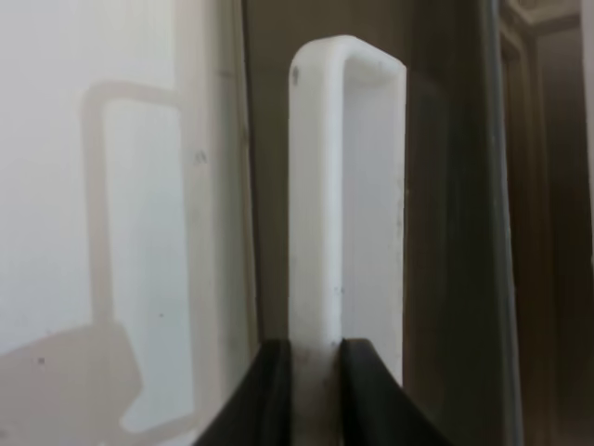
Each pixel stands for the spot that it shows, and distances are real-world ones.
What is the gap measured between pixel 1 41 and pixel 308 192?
99 mm

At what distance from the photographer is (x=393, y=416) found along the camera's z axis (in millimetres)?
86

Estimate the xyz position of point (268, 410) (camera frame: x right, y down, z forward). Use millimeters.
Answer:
(-5, 30, 92)

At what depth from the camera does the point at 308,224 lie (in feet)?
0.354

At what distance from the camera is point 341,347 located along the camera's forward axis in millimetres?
109

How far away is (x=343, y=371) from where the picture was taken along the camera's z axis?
0.340 ft

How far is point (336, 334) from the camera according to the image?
0.352 ft

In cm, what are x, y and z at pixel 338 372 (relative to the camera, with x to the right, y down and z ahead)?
(0.7, 2.8, 10.6)

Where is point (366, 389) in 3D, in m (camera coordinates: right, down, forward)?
(0.011, 0.027, 0.094)

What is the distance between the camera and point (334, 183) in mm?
108

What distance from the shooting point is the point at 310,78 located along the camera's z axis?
0.109 metres

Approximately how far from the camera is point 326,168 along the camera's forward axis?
0.108 meters

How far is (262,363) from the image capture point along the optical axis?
0.104 meters
